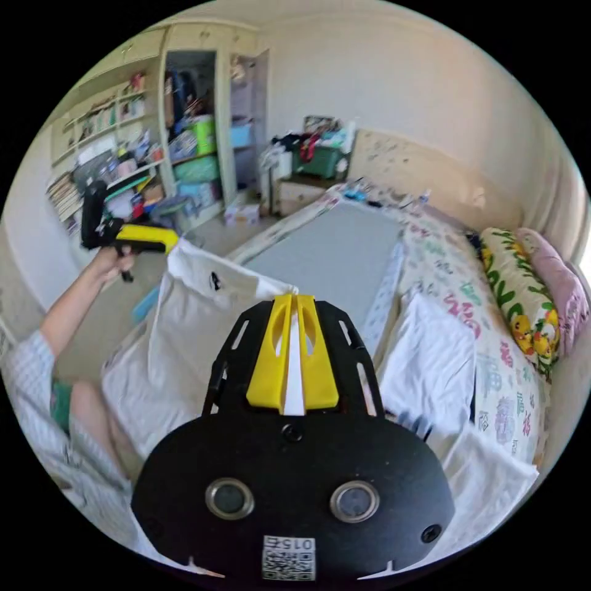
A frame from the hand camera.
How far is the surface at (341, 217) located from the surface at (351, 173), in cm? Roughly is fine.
~115 cm
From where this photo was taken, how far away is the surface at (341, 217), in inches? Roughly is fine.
The surface at (341, 217) sits about 42 in away.
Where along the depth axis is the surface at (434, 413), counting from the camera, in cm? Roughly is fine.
Depth: 31 cm.
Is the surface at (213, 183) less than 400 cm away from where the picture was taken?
yes
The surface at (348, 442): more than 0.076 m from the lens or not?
no
